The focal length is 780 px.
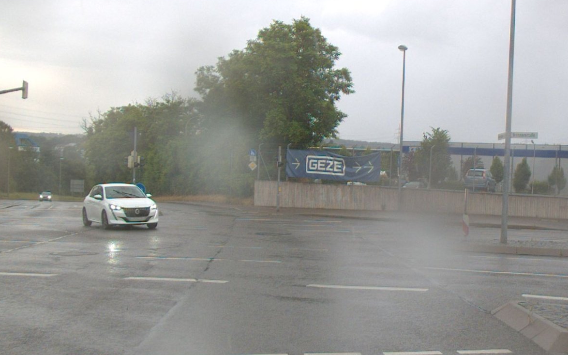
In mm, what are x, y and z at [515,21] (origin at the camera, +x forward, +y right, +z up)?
(19483, 5854, 3785)

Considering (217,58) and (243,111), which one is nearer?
(243,111)

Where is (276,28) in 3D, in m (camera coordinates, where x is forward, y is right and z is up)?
(48.31, -0.47, 8.72)

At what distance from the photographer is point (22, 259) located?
52.0 feet

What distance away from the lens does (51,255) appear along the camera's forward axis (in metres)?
16.3

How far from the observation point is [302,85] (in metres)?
47.9

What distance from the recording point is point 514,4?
19.4 m

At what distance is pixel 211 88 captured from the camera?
196 feet

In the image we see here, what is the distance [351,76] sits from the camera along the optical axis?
50.7m

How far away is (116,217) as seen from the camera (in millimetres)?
25898

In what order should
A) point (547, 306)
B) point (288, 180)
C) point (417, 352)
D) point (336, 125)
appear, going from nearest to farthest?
point (417, 352), point (547, 306), point (288, 180), point (336, 125)

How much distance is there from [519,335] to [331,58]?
156 feet

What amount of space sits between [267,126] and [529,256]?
32.4 metres

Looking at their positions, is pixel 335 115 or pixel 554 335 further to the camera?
pixel 335 115

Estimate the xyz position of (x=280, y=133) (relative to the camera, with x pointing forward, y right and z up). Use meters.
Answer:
(47.99, -0.20, 2.59)

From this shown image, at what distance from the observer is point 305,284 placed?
462 inches

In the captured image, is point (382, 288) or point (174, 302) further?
point (382, 288)

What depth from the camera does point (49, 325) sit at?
8.35 m

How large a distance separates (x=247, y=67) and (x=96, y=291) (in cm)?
3956

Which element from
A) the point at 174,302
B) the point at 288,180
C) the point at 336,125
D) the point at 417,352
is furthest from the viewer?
the point at 336,125

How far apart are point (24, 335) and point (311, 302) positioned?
3.52m

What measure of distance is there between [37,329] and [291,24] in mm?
43633

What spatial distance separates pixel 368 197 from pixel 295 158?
5.88m
